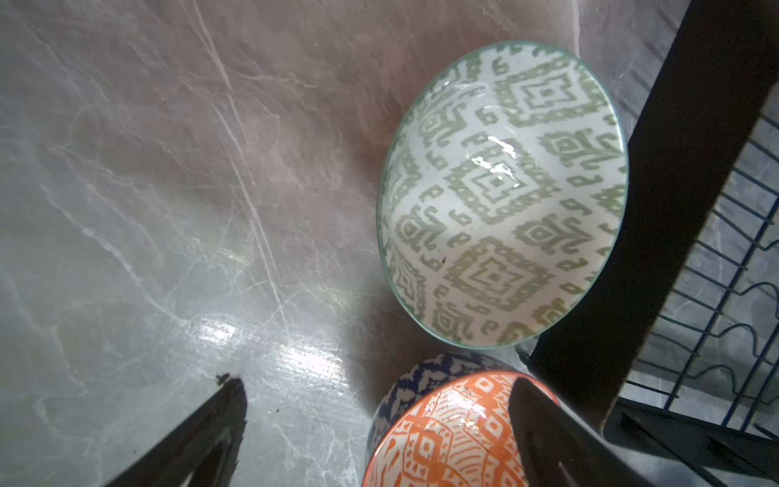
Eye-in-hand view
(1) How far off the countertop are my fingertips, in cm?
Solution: 7.6 cm
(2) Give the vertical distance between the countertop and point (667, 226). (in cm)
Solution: 5.8 cm
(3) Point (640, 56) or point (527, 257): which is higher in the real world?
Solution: point (527, 257)
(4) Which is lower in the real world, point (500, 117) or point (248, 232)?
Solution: point (248, 232)
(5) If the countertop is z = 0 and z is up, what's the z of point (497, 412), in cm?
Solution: 2.1 cm
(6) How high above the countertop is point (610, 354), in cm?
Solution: 5.6 cm
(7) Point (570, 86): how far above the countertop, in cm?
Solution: 5.0 cm
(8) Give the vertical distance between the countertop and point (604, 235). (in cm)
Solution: 5.3 cm
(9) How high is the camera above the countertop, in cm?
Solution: 15.4 cm
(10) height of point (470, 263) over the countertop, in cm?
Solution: 1.5 cm
